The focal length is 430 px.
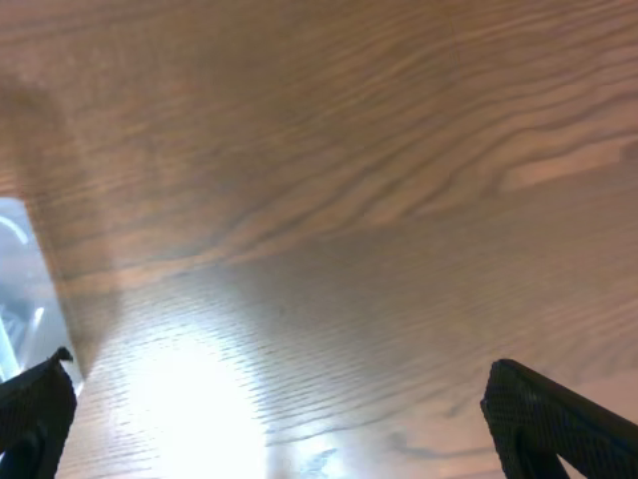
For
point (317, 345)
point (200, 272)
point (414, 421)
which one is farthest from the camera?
point (414, 421)

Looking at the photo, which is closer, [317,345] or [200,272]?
[200,272]

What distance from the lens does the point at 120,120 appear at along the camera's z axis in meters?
0.303

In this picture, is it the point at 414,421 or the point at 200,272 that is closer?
the point at 200,272

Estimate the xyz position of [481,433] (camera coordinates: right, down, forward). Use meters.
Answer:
(0.139, 0.167, 0.387)

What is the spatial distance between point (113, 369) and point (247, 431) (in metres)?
0.123

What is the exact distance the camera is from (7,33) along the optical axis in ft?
0.925

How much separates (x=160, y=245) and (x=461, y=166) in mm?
240

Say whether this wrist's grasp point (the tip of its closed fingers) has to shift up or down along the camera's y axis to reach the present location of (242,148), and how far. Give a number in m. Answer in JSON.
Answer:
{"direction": "up", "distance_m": 0.103}

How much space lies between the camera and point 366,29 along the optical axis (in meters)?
0.316

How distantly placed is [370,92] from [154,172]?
17.1cm

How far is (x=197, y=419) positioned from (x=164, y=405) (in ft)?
0.099

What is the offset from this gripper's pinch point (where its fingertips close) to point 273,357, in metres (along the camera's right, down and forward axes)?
(-0.028, 0.062, 0.256)

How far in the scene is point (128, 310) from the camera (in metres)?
0.328

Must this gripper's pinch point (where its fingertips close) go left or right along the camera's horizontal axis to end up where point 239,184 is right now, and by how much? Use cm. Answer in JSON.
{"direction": "left", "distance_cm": 5.0}

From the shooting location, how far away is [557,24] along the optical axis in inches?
13.15

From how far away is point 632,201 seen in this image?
367 mm

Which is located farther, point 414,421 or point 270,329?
point 414,421

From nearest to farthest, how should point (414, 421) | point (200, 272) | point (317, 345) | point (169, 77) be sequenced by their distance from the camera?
point (169, 77) → point (200, 272) → point (317, 345) → point (414, 421)

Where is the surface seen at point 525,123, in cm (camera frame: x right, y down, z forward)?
(15.6, -8.9, 34.4)

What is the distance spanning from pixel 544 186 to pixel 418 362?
0.172 m

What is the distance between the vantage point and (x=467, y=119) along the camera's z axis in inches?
13.28

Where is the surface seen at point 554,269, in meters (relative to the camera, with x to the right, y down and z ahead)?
(0.189, 0.024, 0.368)

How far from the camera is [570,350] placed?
38.3 centimetres

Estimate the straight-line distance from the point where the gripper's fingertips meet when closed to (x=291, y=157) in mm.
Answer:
250

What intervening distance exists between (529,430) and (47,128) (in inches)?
13.41

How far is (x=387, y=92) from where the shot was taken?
1.068 feet
